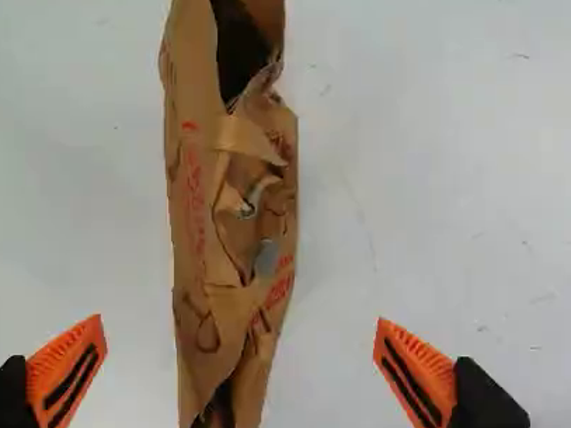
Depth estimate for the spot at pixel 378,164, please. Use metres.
It's about 0.537 metres away.
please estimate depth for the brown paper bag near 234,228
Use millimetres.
It's about 220 millimetres away.
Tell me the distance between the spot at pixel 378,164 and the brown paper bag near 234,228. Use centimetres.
Looks like 36.9 centimetres.
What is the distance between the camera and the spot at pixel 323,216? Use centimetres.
About 53.9 centimetres from the camera.
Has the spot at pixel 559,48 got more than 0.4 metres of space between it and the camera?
Yes
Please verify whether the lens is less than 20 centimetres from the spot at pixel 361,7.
No
